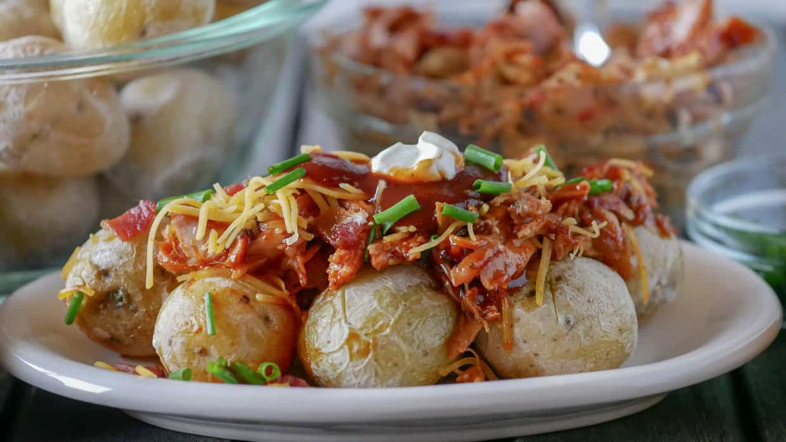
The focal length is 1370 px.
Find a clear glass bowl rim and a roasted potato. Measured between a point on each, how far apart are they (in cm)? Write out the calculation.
Clear glass bowl rim: at (714, 72), depth: about 60.1 cm
Roasted potato: at (566, 323), depth: about 38.5 cm
Gap in the image plane: about 13.2 cm
Depth gap = 60.1 - 38.5 = 21.6 cm
Distance = sqrt(gap in the image plane^2 + depth gap^2) = sqrt(13.2^2 + 21.6^2) = 25.3 cm
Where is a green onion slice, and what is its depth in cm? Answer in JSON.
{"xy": [192, 195], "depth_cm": 40.5}
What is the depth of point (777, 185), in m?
0.567
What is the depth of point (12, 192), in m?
0.484
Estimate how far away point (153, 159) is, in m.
0.515
